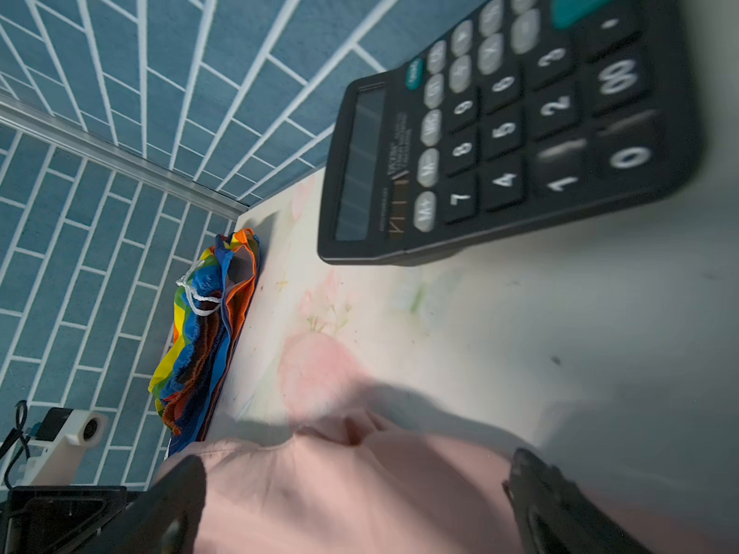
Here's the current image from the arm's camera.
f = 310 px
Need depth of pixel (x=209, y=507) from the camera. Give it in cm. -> 18.7 centimeters
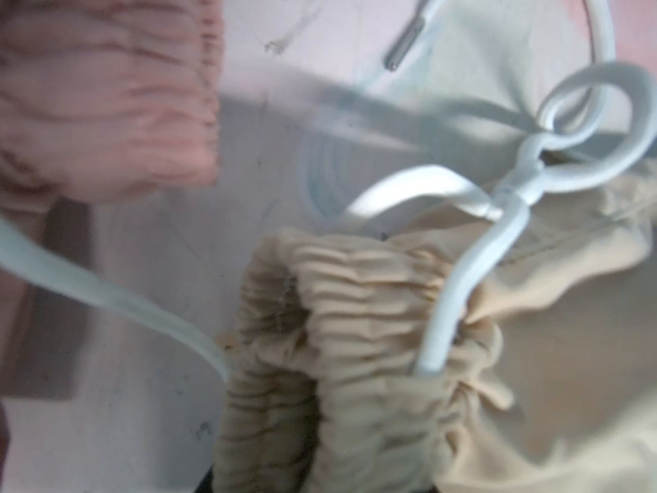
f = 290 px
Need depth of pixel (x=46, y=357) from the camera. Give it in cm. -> 7.4 centimeters
